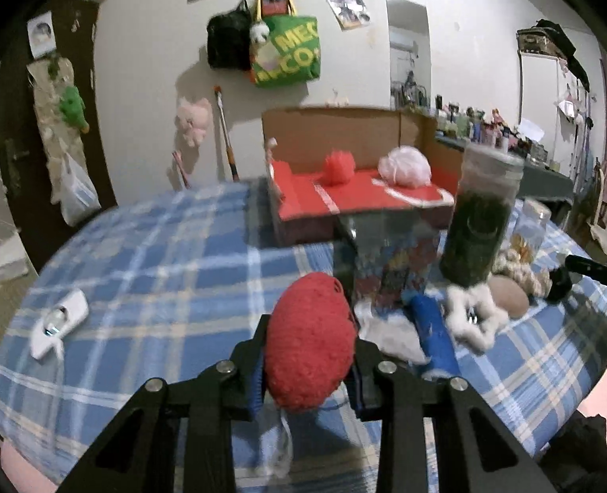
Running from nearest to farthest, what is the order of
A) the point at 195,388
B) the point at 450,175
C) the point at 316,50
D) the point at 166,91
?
the point at 195,388, the point at 450,175, the point at 316,50, the point at 166,91

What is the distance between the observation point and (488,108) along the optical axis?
1.200 m

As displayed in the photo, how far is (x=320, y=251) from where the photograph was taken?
0.246 m

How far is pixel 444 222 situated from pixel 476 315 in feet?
0.486

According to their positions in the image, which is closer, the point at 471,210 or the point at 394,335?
the point at 394,335

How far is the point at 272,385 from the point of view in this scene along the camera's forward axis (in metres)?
0.070

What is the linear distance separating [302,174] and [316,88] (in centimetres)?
95.9

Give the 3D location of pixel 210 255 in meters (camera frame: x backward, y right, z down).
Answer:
(-0.251, -0.101, 0.009)

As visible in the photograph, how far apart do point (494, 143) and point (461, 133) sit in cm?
23.0

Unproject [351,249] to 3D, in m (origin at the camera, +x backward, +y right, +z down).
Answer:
(-0.147, 0.029, 0.002)

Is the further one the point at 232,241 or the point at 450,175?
the point at 450,175

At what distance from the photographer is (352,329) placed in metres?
0.091

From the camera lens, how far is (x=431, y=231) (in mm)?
153

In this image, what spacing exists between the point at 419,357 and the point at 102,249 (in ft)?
1.368

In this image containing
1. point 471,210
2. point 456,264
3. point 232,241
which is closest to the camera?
point 471,210

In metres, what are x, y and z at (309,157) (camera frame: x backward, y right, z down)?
(-0.459, 0.012, -0.175)

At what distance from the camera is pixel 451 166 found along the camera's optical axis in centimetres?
40.0

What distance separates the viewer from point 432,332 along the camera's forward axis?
13.9 centimetres

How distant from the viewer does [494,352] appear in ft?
0.424

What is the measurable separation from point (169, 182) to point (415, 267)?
146.3 centimetres

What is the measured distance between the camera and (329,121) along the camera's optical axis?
1.398 ft

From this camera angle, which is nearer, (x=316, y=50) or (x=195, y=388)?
(x=195, y=388)

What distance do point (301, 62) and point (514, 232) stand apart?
42.54 inches
